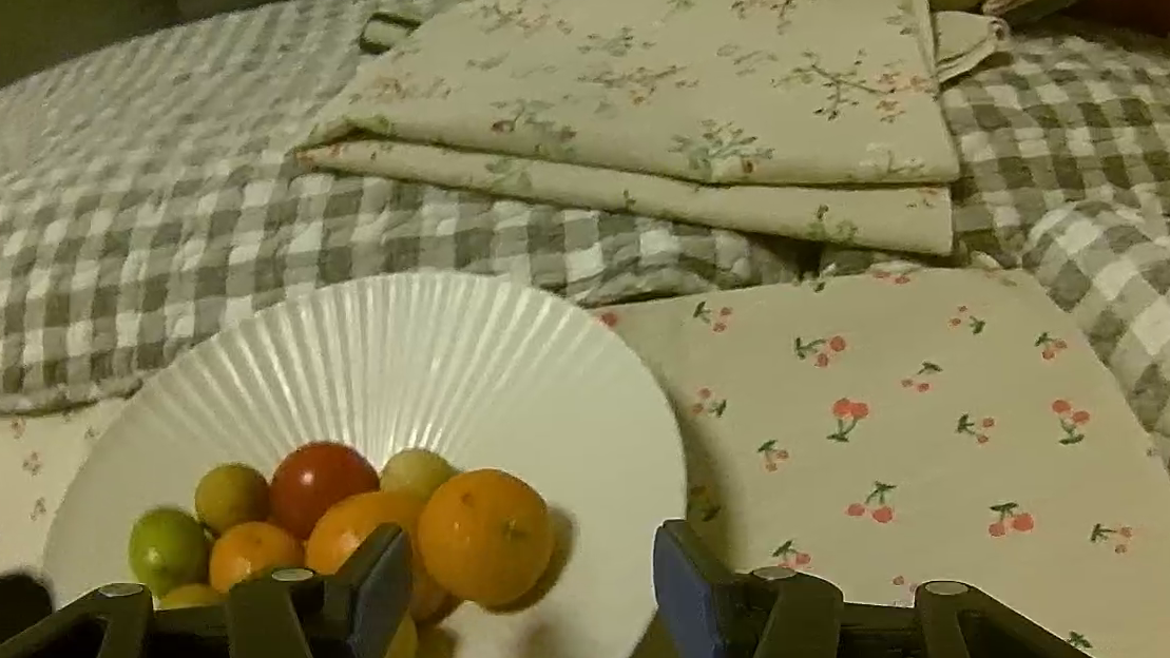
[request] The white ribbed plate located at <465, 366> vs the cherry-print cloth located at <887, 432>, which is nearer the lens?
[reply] The cherry-print cloth.
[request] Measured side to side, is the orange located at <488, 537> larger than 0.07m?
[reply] No.
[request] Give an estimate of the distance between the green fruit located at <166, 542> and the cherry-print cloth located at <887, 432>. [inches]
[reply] Approx. 9.2in.
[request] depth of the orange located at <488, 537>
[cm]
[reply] Approx. 20.7cm.
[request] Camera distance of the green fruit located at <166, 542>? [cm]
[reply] Approx. 22.3cm.
